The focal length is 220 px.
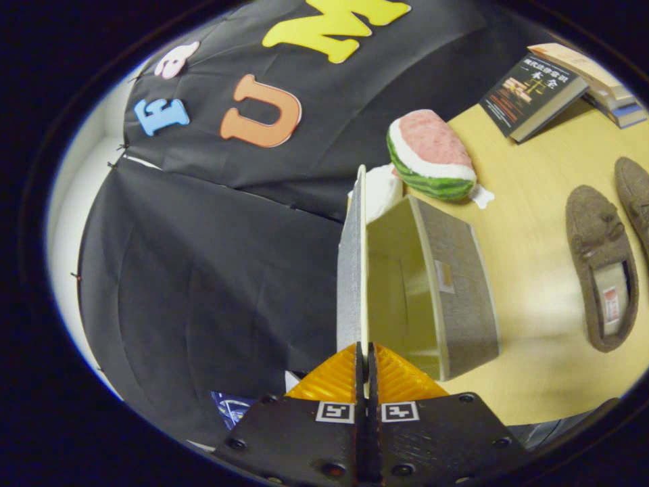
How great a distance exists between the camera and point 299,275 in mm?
1106

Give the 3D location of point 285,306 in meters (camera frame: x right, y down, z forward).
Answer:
(-0.209, 0.357, 1.057)

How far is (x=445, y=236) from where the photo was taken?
263 millimetres

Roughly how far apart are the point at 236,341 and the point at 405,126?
1.179m

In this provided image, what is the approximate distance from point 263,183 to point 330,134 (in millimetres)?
440

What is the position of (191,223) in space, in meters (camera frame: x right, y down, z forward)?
(-0.670, -0.112, 0.925)

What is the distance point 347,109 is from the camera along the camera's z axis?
0.592 metres

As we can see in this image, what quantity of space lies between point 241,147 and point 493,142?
90.0cm

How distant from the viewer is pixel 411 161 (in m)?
0.361

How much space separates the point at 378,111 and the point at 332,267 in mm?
886

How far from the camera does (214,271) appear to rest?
0.951m

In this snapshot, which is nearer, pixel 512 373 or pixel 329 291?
pixel 512 373

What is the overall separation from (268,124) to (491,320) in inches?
36.41

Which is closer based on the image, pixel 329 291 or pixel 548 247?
pixel 548 247

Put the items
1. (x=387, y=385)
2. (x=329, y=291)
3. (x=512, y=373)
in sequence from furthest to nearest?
(x=329, y=291), (x=512, y=373), (x=387, y=385)

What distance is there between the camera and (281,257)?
108.4 cm

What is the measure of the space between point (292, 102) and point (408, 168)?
20.92 inches

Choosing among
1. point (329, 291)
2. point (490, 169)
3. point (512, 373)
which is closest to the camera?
point (512, 373)

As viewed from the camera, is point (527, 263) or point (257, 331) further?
point (257, 331)

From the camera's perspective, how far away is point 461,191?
0.313 m

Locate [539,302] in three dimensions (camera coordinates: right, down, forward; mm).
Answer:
(300, 100, 185)

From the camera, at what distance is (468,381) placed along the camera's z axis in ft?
0.804

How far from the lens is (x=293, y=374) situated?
93.5 centimetres
